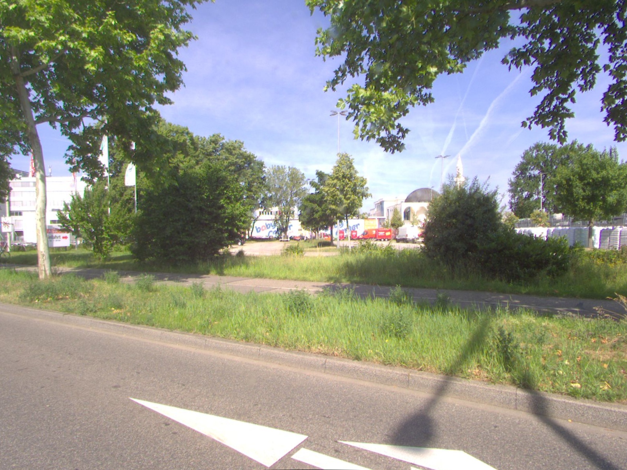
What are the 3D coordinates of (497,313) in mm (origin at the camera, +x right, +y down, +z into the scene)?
(3400, 1386, 7123)

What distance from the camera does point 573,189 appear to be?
28.2 metres

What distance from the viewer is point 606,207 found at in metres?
27.8

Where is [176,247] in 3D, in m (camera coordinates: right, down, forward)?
(-6.51, 0.56, 18.15)

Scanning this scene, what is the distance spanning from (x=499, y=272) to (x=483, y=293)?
1826 mm

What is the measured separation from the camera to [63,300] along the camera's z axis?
366 inches

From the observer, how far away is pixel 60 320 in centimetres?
761

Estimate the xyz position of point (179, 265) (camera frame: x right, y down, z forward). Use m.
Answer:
(-6.71, 1.46, 19.09)

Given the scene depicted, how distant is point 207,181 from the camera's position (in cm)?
1862

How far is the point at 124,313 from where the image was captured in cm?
719

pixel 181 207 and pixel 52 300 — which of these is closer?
pixel 52 300

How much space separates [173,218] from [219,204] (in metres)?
2.27

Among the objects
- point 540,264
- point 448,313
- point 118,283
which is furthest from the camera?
point 118,283

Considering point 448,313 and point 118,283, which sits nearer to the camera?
point 448,313

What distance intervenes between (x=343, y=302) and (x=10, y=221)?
160ft

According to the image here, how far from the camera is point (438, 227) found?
1361 cm

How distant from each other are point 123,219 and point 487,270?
2179 cm

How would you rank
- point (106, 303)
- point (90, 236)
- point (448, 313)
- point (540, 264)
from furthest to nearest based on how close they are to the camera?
point (90, 236)
point (540, 264)
point (106, 303)
point (448, 313)

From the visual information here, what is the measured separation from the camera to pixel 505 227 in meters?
12.5

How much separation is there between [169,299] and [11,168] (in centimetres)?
1766

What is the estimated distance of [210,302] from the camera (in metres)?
8.36

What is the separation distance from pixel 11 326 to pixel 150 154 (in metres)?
8.83

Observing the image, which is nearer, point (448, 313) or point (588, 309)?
point (448, 313)
